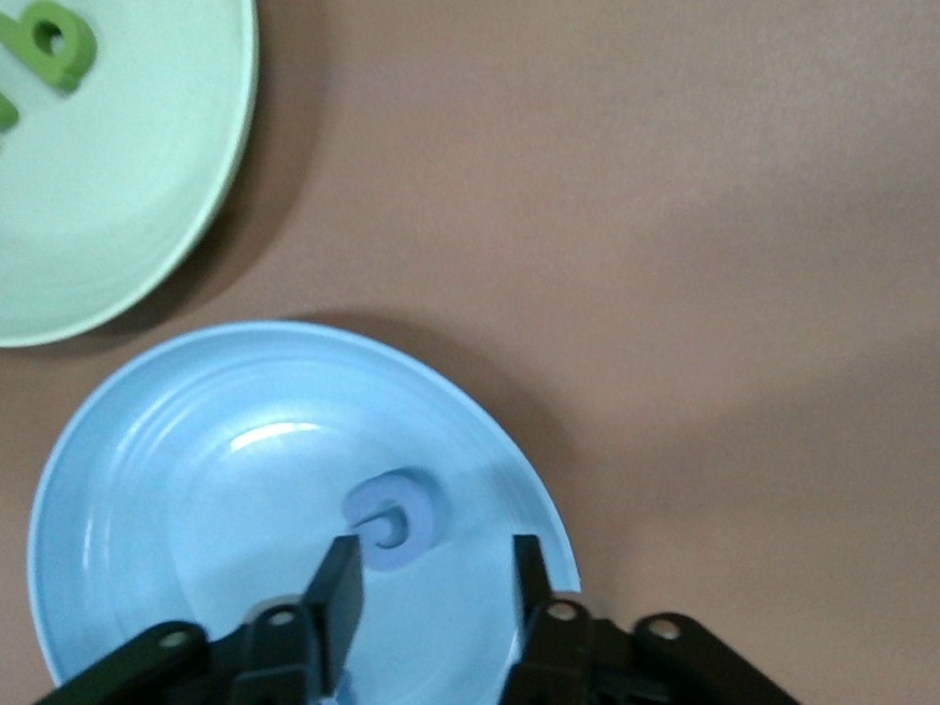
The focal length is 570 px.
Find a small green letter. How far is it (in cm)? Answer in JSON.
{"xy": [50, 37], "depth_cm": 20.4}
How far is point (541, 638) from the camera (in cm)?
10.5
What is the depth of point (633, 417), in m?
0.195
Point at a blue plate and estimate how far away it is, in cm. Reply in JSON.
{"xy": [200, 483], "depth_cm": 21.9}
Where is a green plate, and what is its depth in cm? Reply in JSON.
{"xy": [119, 165], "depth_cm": 20.7}
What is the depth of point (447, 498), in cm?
20.3
